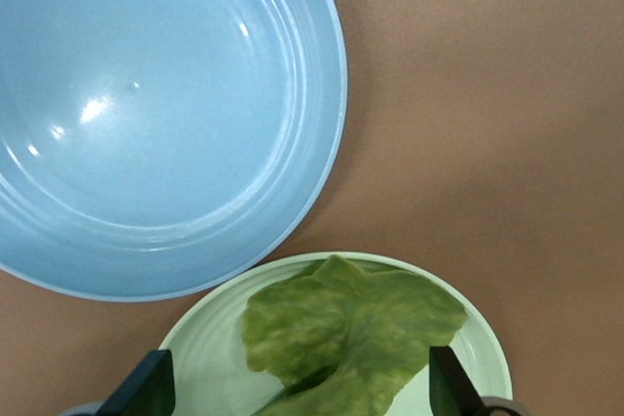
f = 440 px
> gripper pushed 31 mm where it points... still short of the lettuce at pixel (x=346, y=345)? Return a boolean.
True
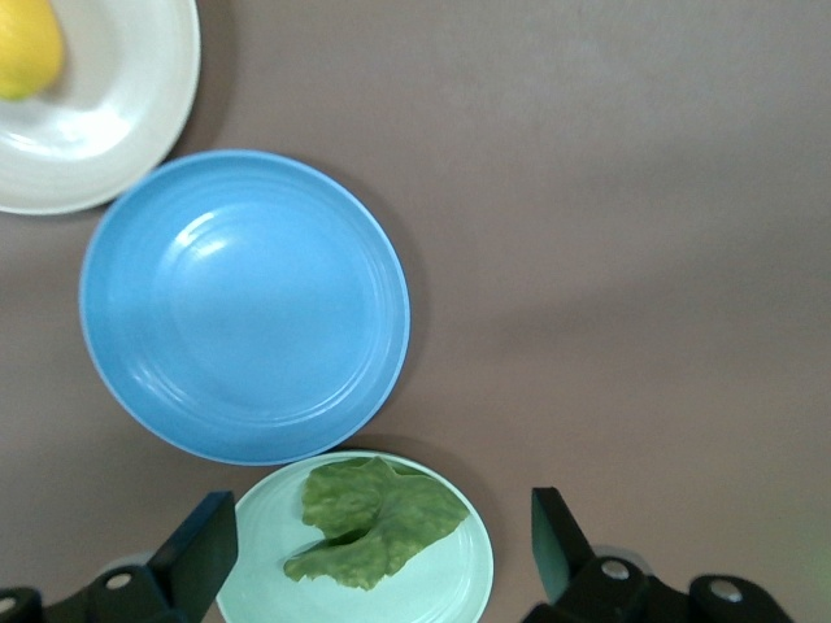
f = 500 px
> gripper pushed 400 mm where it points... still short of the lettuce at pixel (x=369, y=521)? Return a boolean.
False
